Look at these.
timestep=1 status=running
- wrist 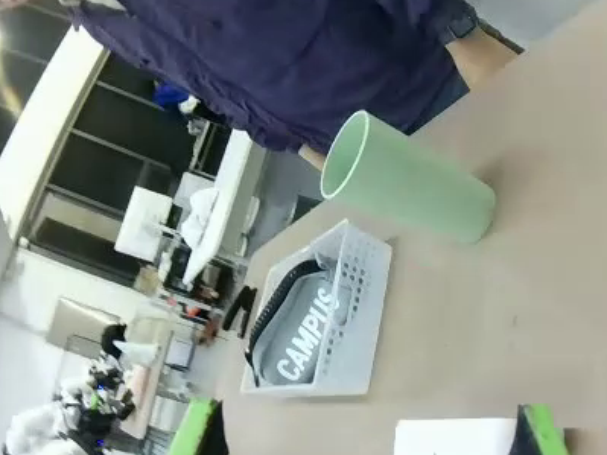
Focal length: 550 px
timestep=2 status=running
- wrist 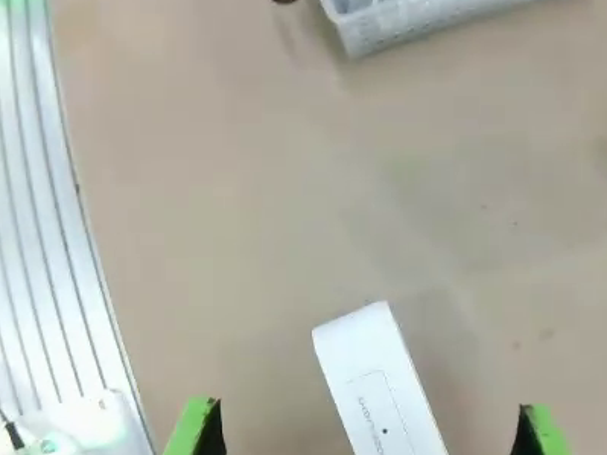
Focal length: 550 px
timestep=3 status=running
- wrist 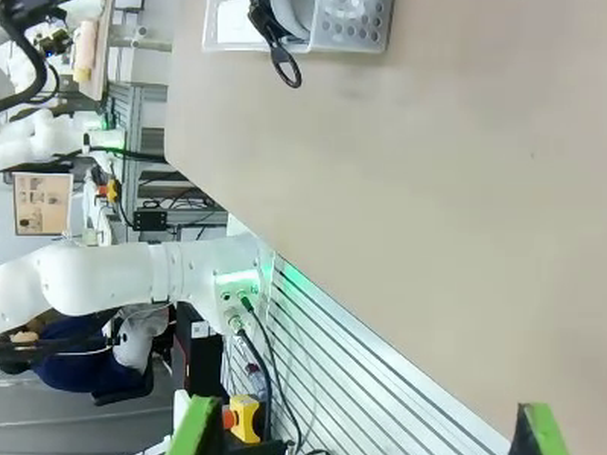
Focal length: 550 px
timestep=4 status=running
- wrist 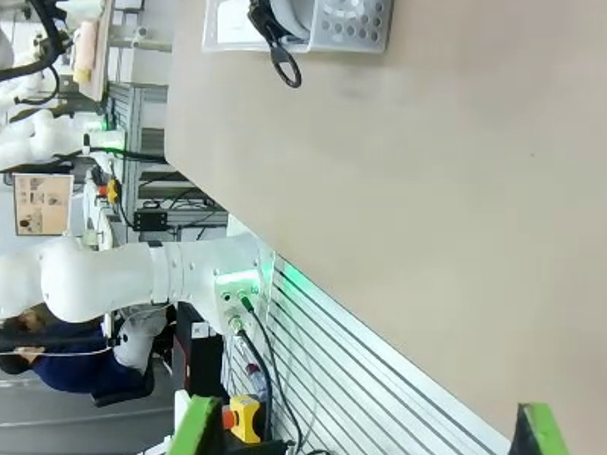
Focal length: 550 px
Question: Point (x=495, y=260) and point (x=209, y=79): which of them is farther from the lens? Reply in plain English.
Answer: Of point (x=495, y=260) and point (x=209, y=79), the more remote from the camera is point (x=209, y=79).

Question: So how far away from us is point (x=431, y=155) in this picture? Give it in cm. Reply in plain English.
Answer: The z-distance from the camera to point (x=431, y=155) is 38.8 centimetres.

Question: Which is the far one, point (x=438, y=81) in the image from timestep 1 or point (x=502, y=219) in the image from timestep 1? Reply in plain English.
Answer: Comparing point (x=438, y=81) in the image from timestep 1 with point (x=502, y=219) in the image from timestep 1, the object at greater depth is point (x=438, y=81) in the image from timestep 1.

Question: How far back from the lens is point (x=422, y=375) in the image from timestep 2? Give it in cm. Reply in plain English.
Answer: The z-distance from the camera to point (x=422, y=375) in the image from timestep 2 is 33.7 centimetres.

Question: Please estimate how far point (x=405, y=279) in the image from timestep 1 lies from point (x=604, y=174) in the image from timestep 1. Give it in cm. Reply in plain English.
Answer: A straight line from point (x=405, y=279) in the image from timestep 1 to point (x=604, y=174) in the image from timestep 1 would be 36.1 centimetres long.

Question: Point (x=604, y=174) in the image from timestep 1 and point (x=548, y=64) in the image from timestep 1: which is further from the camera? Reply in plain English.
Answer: Between point (x=604, y=174) in the image from timestep 1 and point (x=548, y=64) in the image from timestep 1, the object deeper in the scene is point (x=548, y=64) in the image from timestep 1.

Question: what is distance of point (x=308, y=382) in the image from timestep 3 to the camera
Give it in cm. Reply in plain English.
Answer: The z-distance from the camera to point (x=308, y=382) in the image from timestep 3 is 78.2 centimetres.

